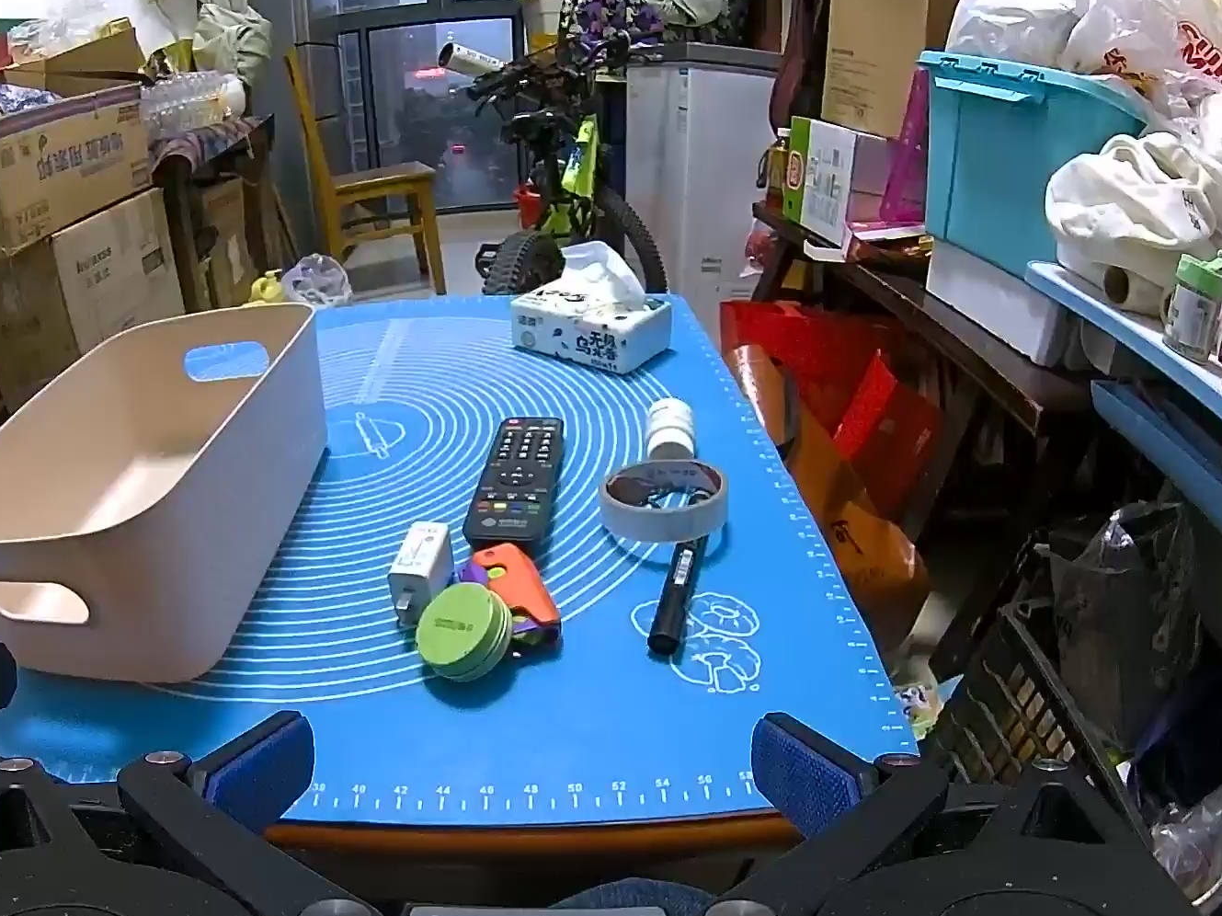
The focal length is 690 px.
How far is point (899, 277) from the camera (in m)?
0.88
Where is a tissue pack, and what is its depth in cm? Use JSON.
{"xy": [604, 336], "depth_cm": 59.5}
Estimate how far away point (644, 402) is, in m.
0.57
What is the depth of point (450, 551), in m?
0.39
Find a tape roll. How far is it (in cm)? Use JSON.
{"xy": [635, 514], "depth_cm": 40.2}
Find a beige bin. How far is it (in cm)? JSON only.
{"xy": [109, 534], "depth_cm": 25.9}
